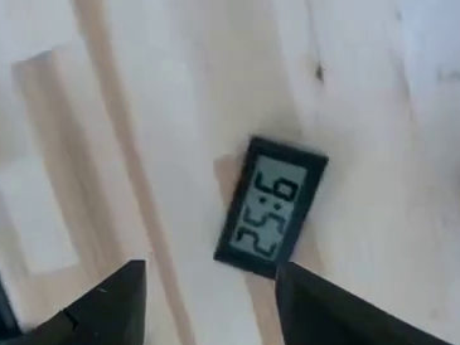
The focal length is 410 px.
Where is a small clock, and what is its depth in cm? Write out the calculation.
Pixel: (282, 169)
Endpoints: (249, 270), (290, 147)
Size in the image = √((290 - 249)² + (270 - 147)²) = 130 px
Actual size ≈ 6.0 cm
Depth = focal length · actual size / size in the image = 410 · 6.0 / 130 = 18.9 cm
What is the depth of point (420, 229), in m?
0.187
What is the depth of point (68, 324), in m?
0.070
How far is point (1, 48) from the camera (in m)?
0.206
